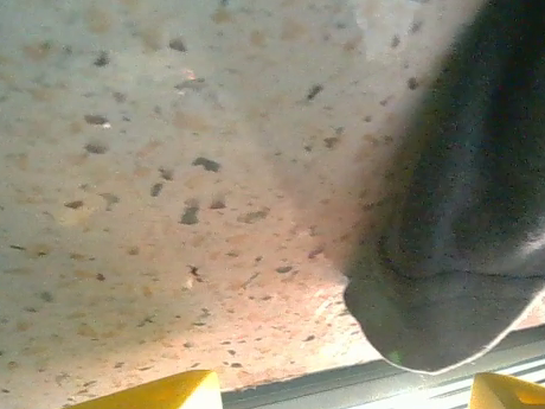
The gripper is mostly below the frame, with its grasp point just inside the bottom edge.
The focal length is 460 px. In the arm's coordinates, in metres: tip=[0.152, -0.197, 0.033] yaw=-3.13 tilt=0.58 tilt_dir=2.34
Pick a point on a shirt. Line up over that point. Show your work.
Shirt: pixel (456, 298)
Where the gripper would land: (301, 298)
Gap right in the picture ≈ 0.027 m
Gap up in the picture ≈ 0.011 m
Picture right, in the arm's axes = (cos(yaw), sin(yaw)) = (cos(-3.13), sin(-3.13)) = (-1.000, -0.012)
Picture up, in the arm's axes = (-sin(yaw), cos(yaw)) = (0.012, -1.000)
Move = gap right × picture right + gap up × picture up = 0.027 × (-1.000, -0.012) + 0.011 × (0.012, -1.000) = (-0.027, -0.011) m
Goal = tip + move = (0.152, -0.197) + (-0.027, -0.011) = (0.125, -0.208) m
Length of the move = √((-0.027)² + (-0.011)²) = 0.029 m
Lined up before the move (within 0.02 m)? 0.029 ≥ 0.02, so no
